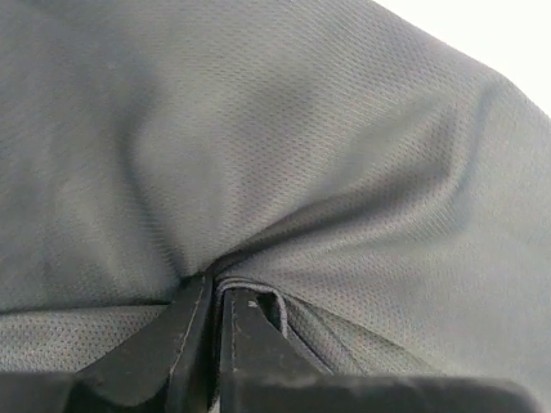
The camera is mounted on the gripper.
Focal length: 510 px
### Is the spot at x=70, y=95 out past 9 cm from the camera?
yes

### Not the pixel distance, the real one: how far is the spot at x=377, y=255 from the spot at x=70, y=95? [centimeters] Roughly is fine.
9

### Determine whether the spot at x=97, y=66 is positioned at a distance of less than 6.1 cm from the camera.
no

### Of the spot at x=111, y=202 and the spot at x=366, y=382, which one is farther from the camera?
spot at x=111, y=202

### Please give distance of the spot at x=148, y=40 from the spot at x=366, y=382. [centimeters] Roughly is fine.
10

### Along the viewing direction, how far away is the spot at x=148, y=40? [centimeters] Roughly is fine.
12

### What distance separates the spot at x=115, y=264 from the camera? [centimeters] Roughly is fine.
12

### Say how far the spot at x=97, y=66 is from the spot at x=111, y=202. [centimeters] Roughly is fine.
3

